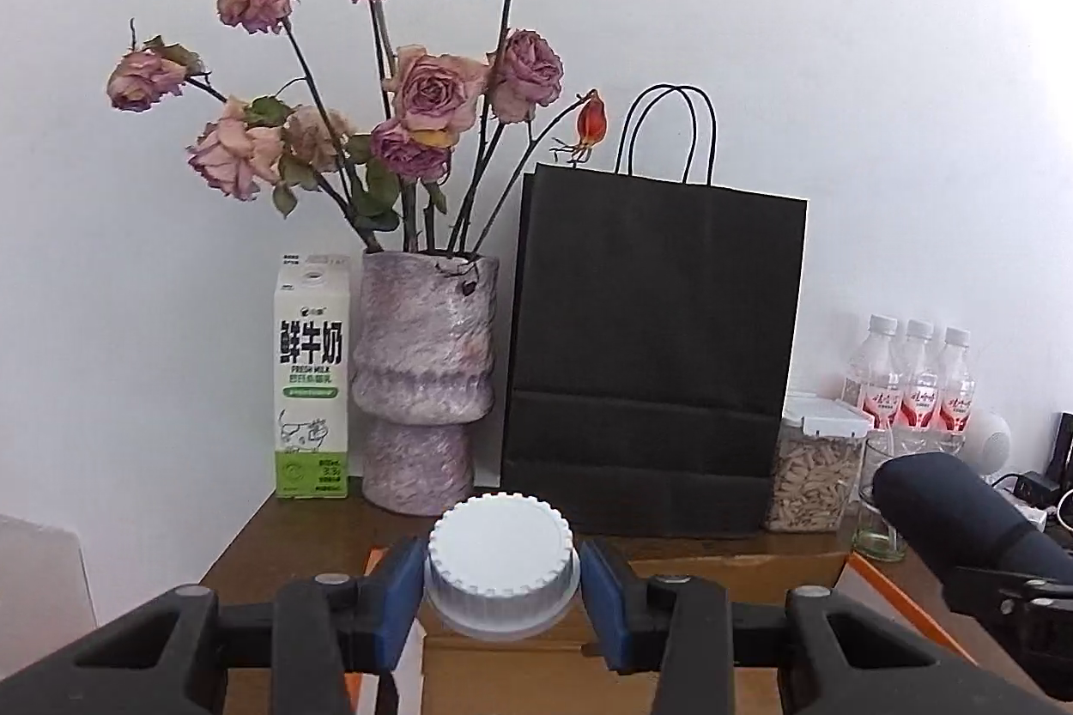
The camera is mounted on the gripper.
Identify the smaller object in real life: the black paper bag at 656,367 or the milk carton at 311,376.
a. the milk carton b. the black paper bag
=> a. the milk carton
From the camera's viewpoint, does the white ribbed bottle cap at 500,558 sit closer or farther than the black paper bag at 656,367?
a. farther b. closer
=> b. closer
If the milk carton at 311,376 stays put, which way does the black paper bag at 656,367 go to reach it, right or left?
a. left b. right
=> a. left
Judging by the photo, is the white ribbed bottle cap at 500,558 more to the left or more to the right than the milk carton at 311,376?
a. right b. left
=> a. right
